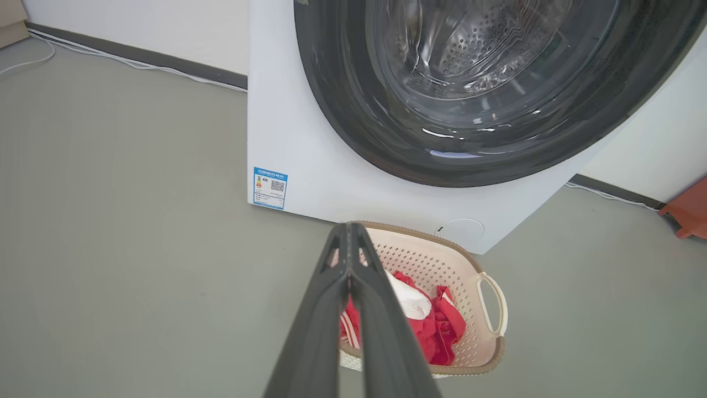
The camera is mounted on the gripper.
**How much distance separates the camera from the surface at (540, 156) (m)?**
Approx. 0.429 m

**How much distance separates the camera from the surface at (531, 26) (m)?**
Approx. 0.374 m

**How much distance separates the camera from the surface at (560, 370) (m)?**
Approx. 0.546 m

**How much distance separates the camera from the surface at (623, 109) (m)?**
Approx. 0.361 m

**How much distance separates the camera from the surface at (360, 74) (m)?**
Approx. 0.380 m

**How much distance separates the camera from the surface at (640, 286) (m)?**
Approx. 0.787 m

